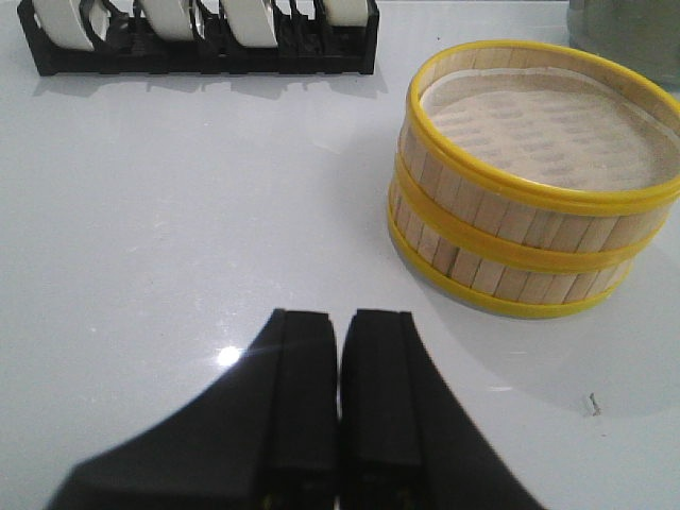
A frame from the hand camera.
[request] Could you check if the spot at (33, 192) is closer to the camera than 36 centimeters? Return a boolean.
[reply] false
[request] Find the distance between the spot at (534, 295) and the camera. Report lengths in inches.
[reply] About 15.7 inches from the camera.
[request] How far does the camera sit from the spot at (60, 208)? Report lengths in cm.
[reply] That's 46.5 centimeters.
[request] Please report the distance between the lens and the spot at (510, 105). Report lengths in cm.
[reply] Close to 46.6 centimeters.
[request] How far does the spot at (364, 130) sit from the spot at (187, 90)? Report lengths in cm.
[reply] Best guess: 21.7 centimeters.
